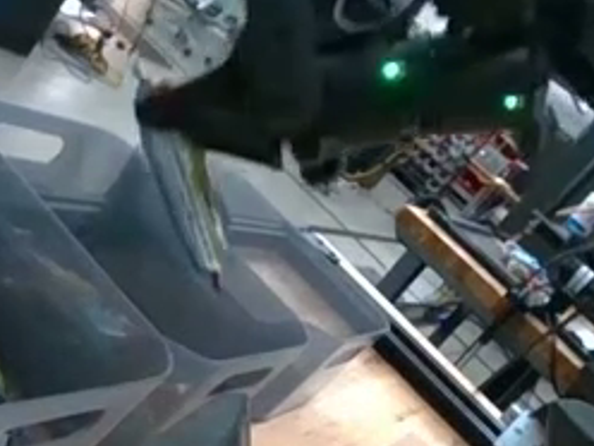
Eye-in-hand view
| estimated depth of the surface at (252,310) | 467 mm |
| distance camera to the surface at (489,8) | 371 mm |
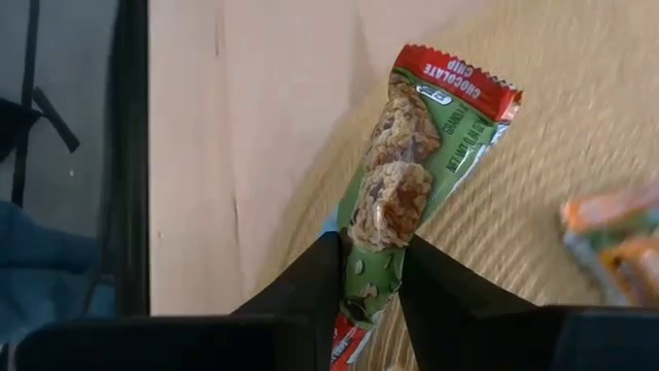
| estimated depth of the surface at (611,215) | 113 mm |
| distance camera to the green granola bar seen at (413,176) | 85 mm |
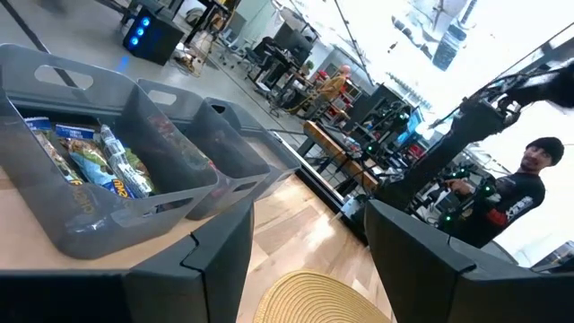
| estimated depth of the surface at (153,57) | 3138 mm |
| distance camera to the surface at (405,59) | 4268 mm |
